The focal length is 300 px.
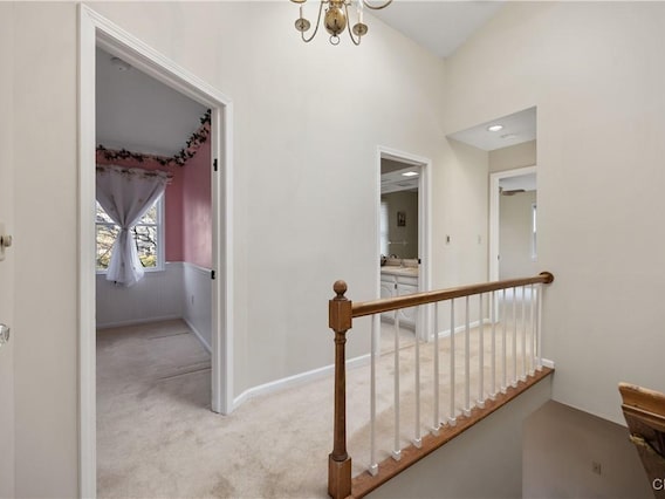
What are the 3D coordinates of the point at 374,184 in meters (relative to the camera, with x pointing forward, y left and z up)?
(2.89, -0.39, 0.62)

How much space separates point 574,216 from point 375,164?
173 cm

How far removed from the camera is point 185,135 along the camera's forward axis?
12.4ft

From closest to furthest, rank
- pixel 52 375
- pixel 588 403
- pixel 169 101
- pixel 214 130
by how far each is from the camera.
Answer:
pixel 52 375 < pixel 214 130 < pixel 588 403 < pixel 169 101

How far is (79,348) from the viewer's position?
46.1 inches

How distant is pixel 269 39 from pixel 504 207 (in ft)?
24.0

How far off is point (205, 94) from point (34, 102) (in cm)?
88

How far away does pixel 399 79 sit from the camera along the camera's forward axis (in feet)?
10.4

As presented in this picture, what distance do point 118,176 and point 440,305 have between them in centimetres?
444

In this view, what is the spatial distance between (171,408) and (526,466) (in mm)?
4349

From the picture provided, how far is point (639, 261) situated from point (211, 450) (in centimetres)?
314

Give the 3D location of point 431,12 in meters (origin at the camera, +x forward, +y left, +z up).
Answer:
(3.03, -0.98, 2.35)

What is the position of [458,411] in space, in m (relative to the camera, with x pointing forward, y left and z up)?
(2.08, -0.85, -1.10)

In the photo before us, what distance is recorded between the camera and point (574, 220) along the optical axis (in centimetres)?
259

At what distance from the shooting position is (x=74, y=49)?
117 cm

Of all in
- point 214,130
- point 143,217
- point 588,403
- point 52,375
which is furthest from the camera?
point 143,217

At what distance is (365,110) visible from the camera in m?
2.84

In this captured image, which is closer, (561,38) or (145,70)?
(145,70)

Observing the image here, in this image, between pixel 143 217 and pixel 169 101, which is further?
pixel 143 217

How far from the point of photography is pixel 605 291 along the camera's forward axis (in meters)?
2.44

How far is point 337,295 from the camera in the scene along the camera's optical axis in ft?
4.53

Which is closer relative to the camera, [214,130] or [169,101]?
[214,130]

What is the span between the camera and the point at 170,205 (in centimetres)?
461
